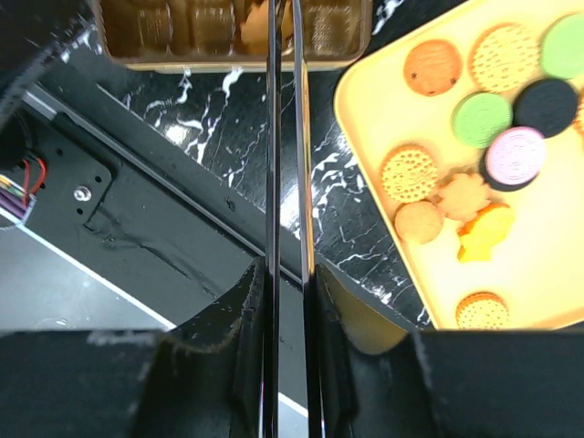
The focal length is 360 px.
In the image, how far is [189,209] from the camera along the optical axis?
0.340 metres

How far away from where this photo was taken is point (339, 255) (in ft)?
1.132

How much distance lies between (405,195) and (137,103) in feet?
0.801

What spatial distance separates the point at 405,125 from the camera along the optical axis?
29.6 centimetres

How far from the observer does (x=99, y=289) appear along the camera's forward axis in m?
0.371

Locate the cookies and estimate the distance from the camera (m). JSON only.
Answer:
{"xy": [484, 119], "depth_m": 0.283}

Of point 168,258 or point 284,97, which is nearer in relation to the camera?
point 284,97

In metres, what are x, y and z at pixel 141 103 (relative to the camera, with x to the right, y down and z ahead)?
(-0.133, -0.103, 0.306)

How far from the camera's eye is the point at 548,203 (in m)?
0.311

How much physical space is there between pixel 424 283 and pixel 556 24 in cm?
23.2

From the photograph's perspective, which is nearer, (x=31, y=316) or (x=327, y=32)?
(x=327, y=32)

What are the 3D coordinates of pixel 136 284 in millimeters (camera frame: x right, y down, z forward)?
(-163, 63, 364)

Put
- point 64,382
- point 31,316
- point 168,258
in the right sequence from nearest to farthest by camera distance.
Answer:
1. point 64,382
2. point 168,258
3. point 31,316

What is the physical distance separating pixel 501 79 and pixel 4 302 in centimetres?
52.8

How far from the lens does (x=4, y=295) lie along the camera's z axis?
38.3 cm

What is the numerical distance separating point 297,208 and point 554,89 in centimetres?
22.3

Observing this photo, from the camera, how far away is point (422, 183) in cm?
30.2

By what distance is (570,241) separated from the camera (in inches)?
12.66

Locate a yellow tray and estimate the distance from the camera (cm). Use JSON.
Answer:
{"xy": [547, 274], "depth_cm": 33.4}

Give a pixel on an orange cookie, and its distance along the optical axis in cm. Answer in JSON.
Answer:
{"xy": [260, 22], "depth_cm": 24.0}
